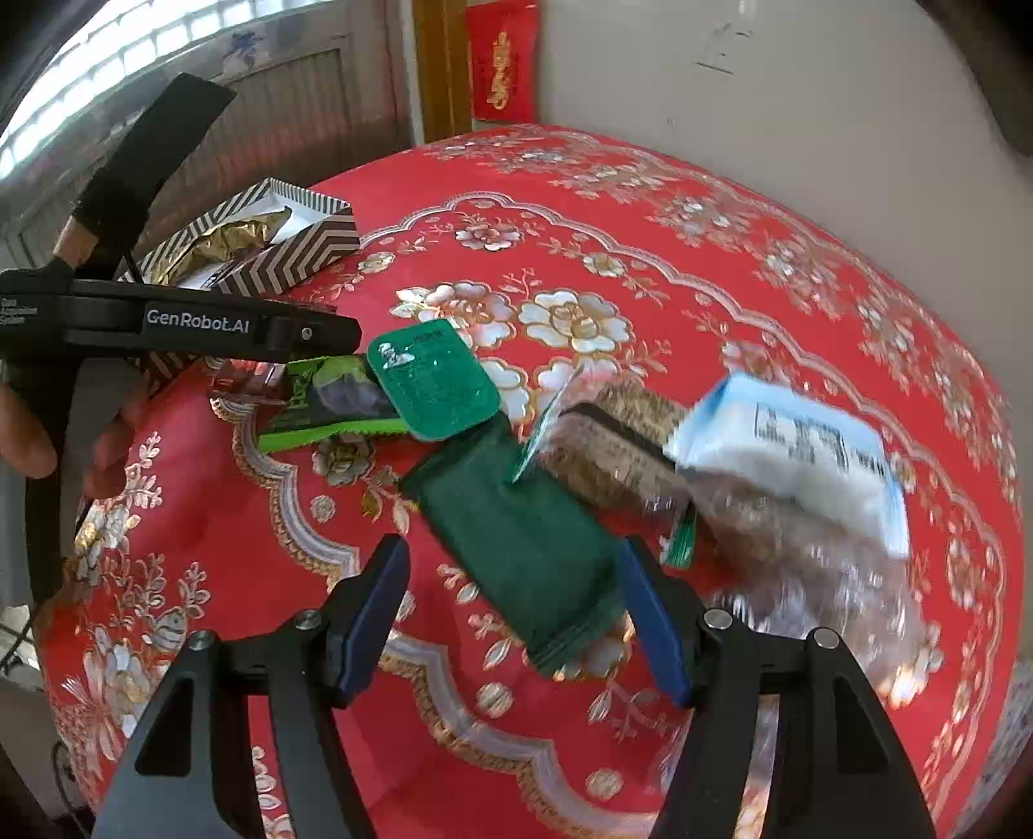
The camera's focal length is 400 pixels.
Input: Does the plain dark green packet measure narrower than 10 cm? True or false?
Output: True.
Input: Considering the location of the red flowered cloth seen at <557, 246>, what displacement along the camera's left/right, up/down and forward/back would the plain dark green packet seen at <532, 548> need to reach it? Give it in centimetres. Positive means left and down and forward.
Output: (-2.4, -16.9, 12.1)
